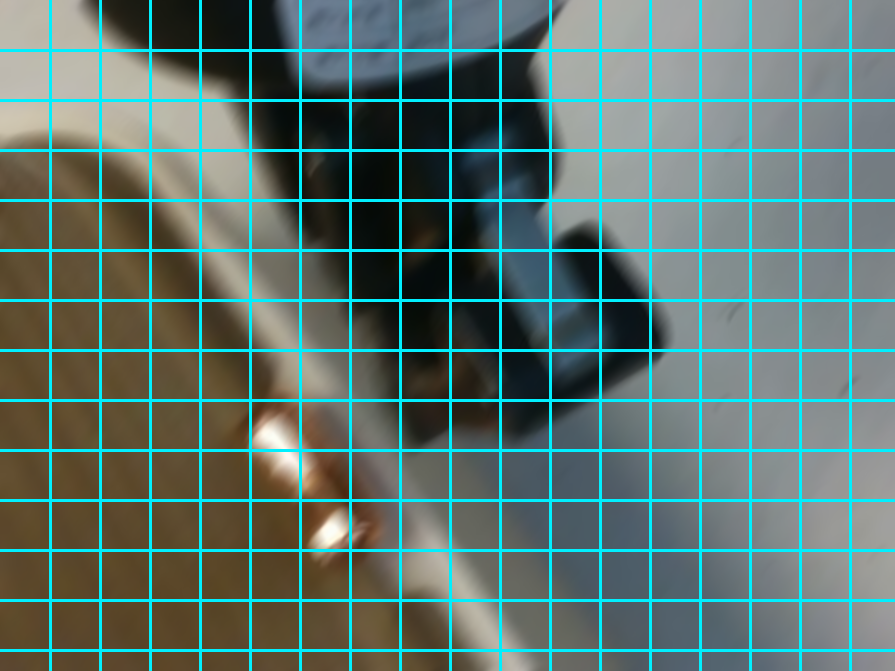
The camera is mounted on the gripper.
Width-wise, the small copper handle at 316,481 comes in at 1 cm.
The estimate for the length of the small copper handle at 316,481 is 4 cm.
